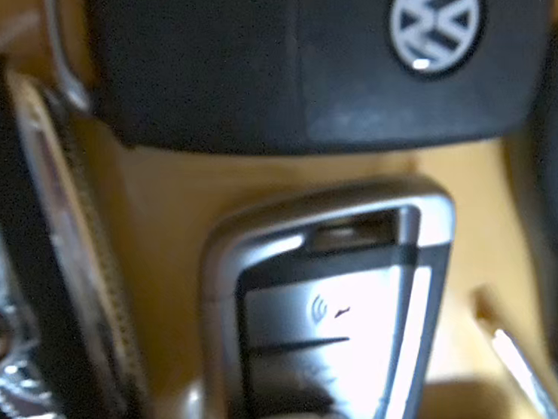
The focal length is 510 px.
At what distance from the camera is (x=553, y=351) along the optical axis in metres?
0.104

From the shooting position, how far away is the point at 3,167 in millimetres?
74

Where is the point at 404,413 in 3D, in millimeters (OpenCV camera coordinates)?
(23, 36, 90)

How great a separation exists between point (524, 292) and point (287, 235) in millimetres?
54

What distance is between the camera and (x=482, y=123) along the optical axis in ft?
0.251

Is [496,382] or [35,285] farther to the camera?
[496,382]

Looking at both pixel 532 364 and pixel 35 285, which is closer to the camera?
pixel 35 285

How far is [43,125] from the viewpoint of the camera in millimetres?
75

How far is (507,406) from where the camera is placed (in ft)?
0.360

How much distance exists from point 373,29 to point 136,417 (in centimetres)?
7.0

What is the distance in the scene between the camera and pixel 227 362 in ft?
0.281

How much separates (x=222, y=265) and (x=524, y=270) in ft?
0.202

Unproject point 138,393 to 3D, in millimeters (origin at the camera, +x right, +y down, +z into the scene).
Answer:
(-25, 31, 87)

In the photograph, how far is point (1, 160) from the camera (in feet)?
0.242

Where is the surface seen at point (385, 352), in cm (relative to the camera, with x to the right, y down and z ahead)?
(1.9, 2.4, 8.8)

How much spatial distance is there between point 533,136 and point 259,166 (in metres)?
0.047

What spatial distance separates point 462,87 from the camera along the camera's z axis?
75 millimetres

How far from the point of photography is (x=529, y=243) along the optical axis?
0.100 metres
